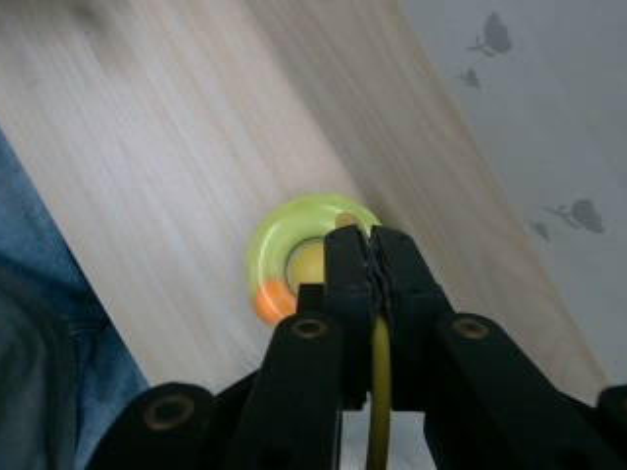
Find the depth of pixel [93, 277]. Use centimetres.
29 cm.
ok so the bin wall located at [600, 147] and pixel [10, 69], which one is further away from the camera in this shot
Pixel [10, 69].
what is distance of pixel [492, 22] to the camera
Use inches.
7 in.
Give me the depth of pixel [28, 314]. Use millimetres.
309 mm.
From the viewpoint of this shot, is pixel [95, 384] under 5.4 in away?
No.
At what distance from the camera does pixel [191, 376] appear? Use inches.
11 in.
